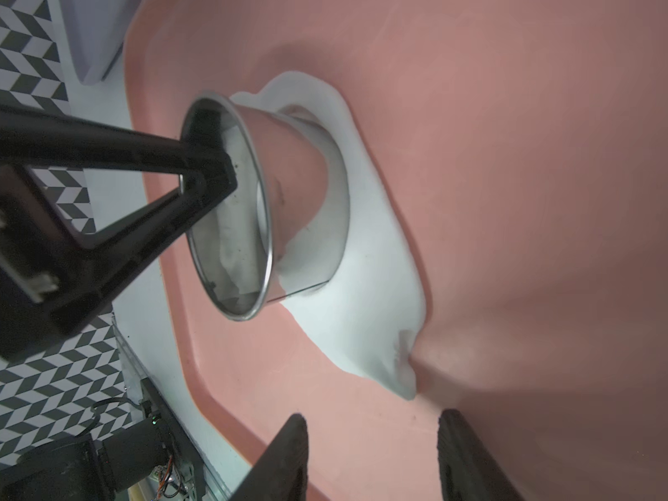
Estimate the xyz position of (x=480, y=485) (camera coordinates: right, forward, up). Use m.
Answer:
(0.032, 0.057, -0.047)

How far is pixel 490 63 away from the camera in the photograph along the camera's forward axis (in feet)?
0.218

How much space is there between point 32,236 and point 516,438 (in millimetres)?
149

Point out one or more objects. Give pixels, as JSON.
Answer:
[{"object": "shiny round metal ring cup", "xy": [294, 173]}]

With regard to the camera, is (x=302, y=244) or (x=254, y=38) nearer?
(x=302, y=244)

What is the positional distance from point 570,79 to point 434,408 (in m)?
0.096

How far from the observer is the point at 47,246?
0.086 m

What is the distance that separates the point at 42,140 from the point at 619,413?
0.163 m

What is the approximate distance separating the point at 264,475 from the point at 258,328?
4.16 inches

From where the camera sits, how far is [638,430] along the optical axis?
5.9cm

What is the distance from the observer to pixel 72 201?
48.5cm

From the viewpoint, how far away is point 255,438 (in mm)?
195

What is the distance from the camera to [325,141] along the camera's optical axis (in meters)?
0.098

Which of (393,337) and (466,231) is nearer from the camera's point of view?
(466,231)

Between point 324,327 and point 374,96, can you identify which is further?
point 324,327

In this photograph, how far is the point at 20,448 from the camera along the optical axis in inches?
21.15

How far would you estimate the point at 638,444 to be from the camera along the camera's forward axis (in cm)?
6.0

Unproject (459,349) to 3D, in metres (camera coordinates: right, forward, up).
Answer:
(0.040, 0.086, -0.029)
